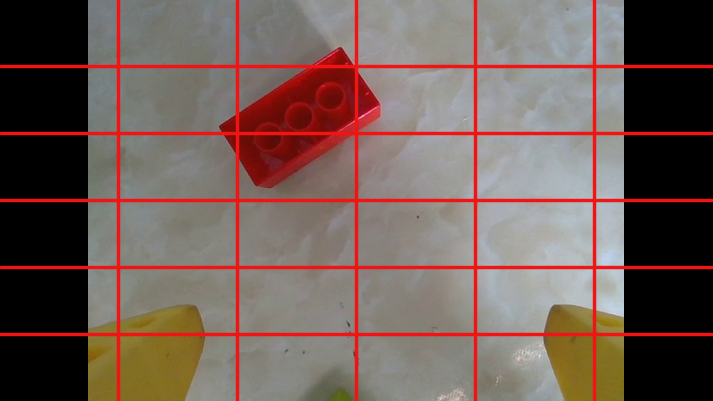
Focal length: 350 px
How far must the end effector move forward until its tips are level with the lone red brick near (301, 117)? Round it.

9 centimetres

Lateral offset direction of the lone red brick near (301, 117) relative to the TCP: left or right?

left

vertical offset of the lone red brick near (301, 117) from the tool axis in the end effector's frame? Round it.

3 centimetres up

